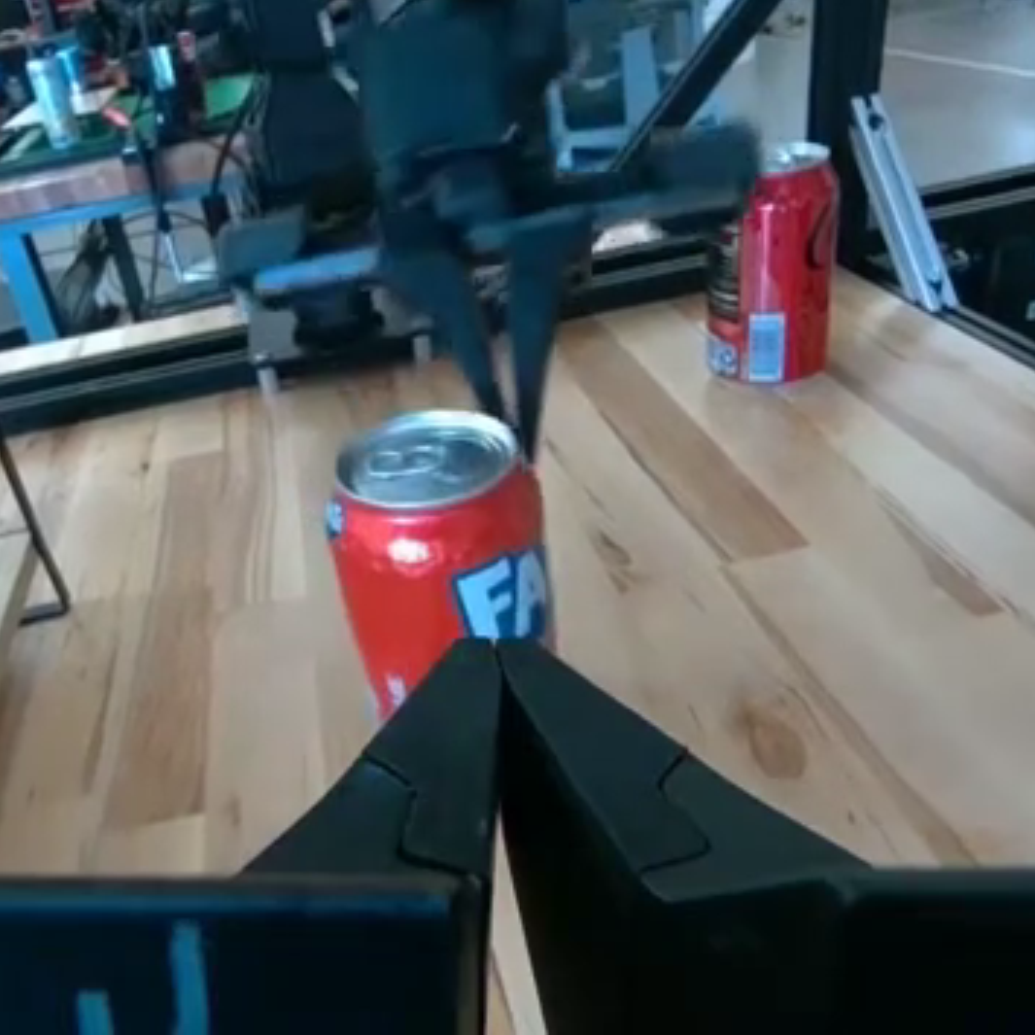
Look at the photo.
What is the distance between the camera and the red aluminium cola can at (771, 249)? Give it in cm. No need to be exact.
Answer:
49cm or so.
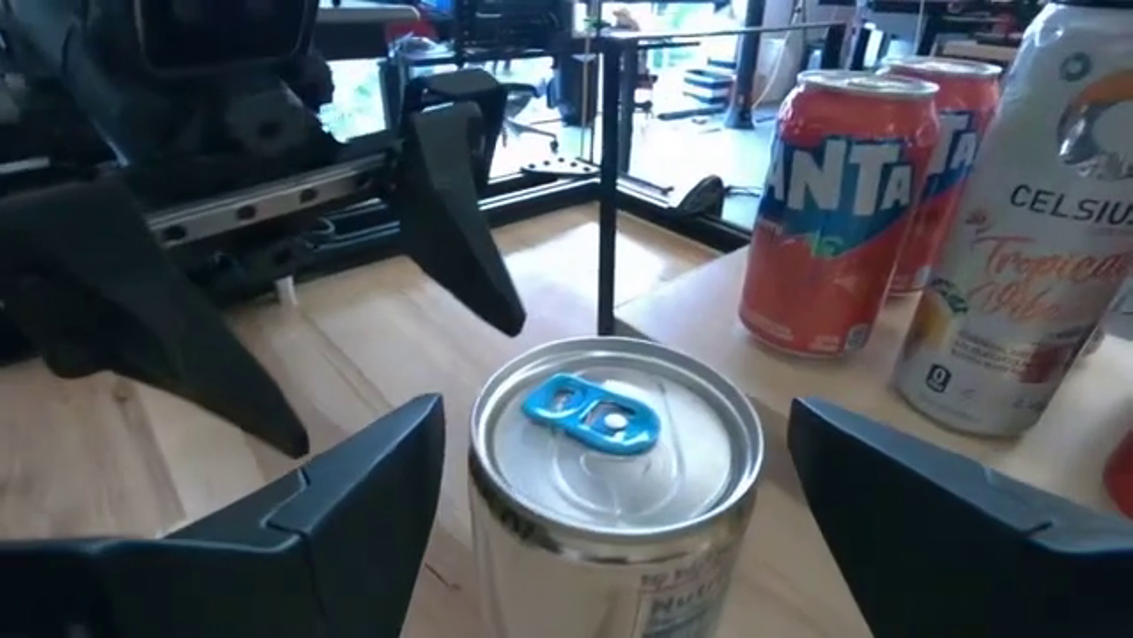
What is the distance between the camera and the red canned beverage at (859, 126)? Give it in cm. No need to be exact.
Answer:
22cm or so.
